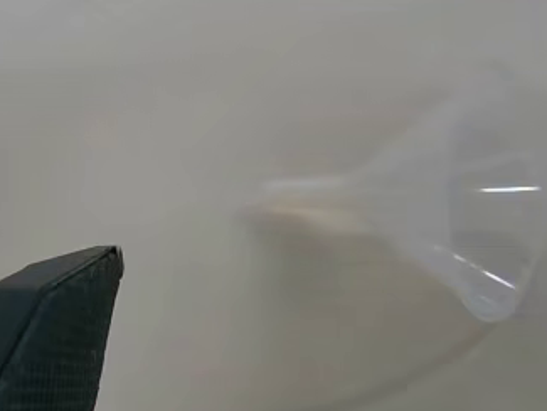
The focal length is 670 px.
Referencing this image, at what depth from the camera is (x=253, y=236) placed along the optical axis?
18.9 cm

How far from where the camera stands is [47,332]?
7.2cm

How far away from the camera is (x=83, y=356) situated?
8.4cm

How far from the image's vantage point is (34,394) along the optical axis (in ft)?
0.226

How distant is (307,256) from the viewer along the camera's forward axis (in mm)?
178

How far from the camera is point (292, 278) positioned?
174 millimetres

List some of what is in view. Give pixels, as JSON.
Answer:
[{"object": "funnel", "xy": [445, 208]}]
